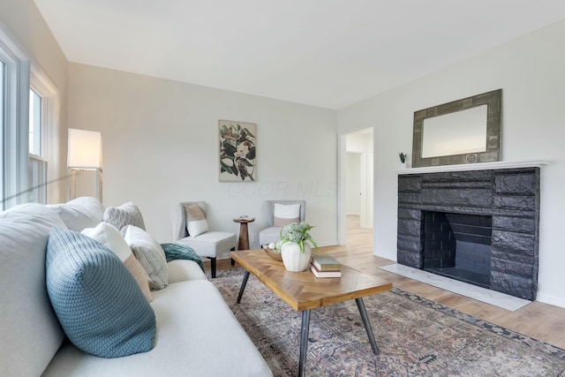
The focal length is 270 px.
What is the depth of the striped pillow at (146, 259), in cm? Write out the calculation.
Edge pixels: (129, 224), (162, 289)
Actual size ~ 42.4 cm
Size in the image = sqrt((162 - 129)**2 + (289 - 224)**2) = 73 px
Distance = focal length * actual size / size in the image = 270 * 42.4 / 73 = 156.8 cm
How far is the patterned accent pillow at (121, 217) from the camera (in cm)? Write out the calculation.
Edge pixels: (102, 218), (143, 218)
Actual size ~ 30.5 cm
Size in the image = 143 - 102 = 41 px
Distance = focal length * actual size / size in the image = 270 * 30.5 / 41 = 200.9 cm
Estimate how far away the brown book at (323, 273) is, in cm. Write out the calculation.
Edge pixels: (310, 270), (341, 276)
Actual size ~ 20.7 cm
Size in the image = sqrt((341 - 310)**2 + (276 - 270)**2) = 32 px
Distance = focal length * actual size / size in the image = 270 * 20.7 / 32 = 174.7 cm
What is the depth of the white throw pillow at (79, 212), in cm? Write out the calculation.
Edge pixels: (47, 205), (104, 209)
Actual size ~ 34.4 cm
Size in the image = sqrt((104 - 47)**2 + (209 - 205)**2) = 57 px
Distance = focal length * actual size / size in the image = 270 * 34.4 / 57 = 162.9 cm
